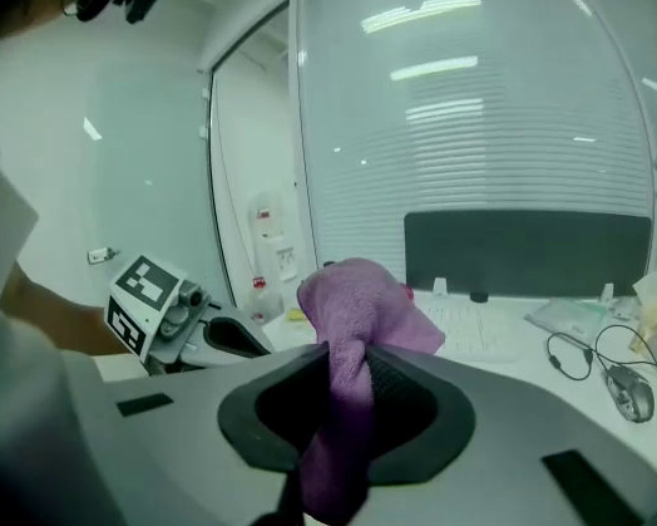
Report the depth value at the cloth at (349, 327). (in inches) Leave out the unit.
4.1
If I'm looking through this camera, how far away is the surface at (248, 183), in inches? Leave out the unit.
57.3
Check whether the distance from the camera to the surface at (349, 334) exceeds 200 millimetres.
No
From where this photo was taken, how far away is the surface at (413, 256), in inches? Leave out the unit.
20.5
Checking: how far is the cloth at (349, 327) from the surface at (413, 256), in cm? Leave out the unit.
48.2
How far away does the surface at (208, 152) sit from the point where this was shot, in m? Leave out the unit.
1.151
